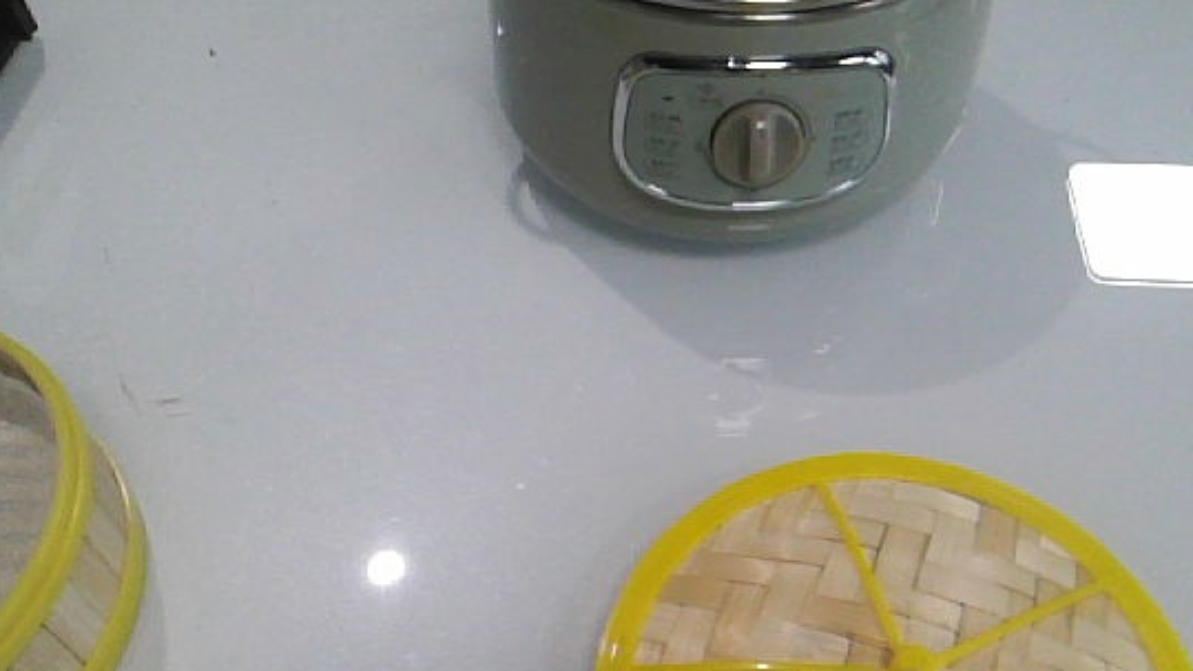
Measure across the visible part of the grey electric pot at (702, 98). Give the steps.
True span ≈ 22.2 cm
Edge pixels: (503, 100), (963, 100)
Apparent span = 963 - 503 = 460 px
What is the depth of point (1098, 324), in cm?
52.5
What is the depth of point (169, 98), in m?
0.631
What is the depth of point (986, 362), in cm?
51.2
